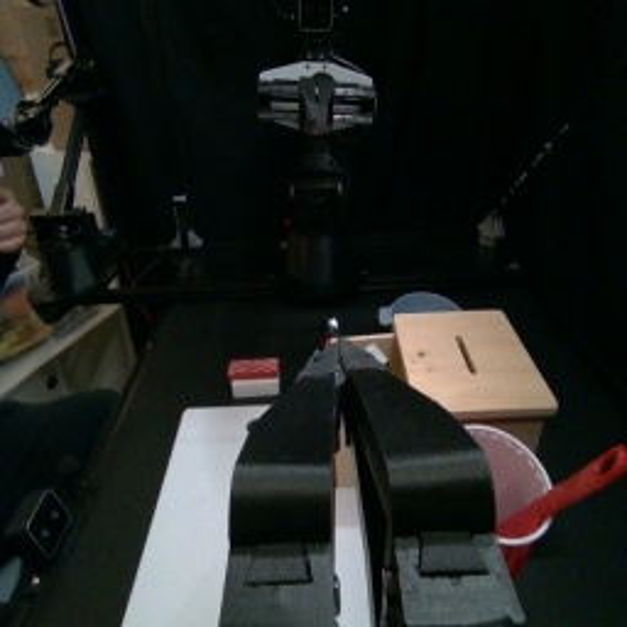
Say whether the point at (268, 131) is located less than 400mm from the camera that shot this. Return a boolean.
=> false
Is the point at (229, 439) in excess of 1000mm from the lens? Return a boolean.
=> false
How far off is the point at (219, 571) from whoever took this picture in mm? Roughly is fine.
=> 387
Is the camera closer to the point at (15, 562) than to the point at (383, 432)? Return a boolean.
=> false
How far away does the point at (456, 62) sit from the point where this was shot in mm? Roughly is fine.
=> 791
